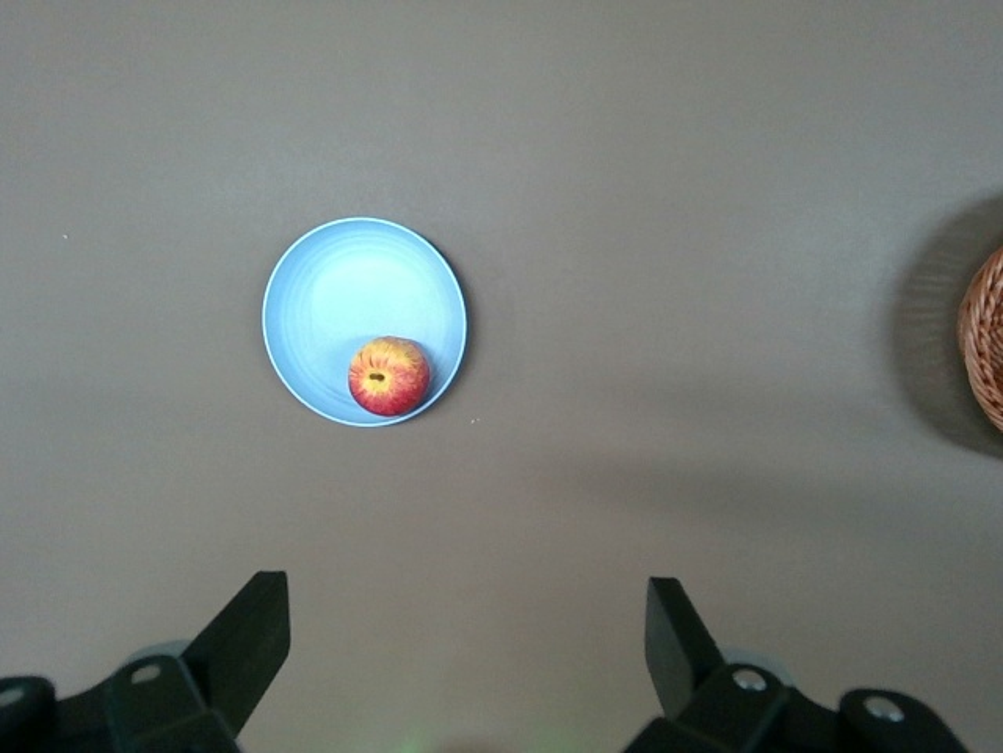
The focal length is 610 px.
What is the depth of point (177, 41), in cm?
57.5
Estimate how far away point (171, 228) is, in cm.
60.3
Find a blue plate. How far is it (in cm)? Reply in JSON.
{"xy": [361, 278], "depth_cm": 59.2}
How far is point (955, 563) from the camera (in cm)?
60.4
